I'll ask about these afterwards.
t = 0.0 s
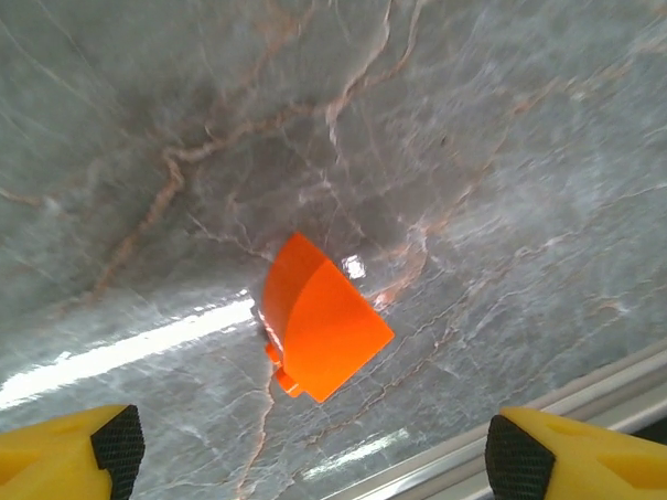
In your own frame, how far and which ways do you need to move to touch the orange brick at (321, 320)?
Right: 0 centimetres; up: 1 centimetre; forward: 3 centimetres
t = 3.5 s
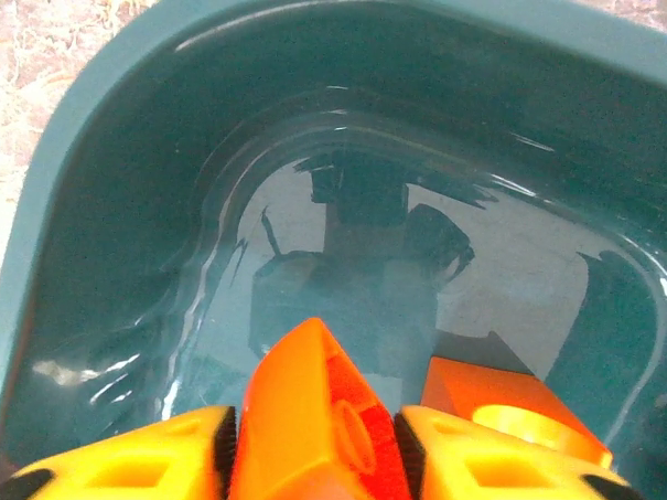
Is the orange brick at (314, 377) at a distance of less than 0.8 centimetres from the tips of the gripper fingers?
No
